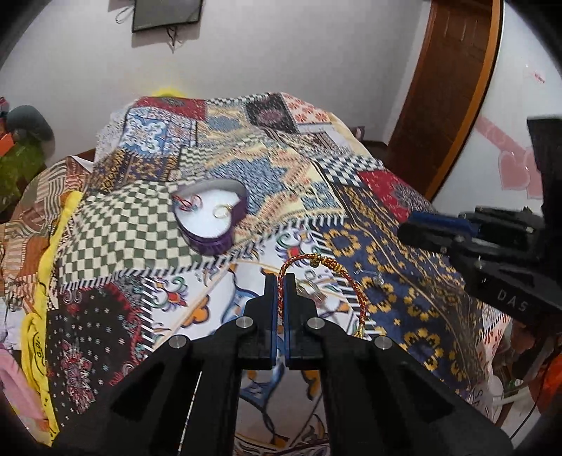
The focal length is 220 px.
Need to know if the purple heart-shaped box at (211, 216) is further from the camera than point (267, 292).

yes

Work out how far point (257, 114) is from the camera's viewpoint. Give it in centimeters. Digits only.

67.9

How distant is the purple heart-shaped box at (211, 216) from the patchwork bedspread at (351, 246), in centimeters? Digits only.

16.9

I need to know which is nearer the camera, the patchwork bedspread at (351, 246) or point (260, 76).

patchwork bedspread at (351, 246)

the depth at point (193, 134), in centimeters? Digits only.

50.5

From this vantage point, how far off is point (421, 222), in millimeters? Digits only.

135

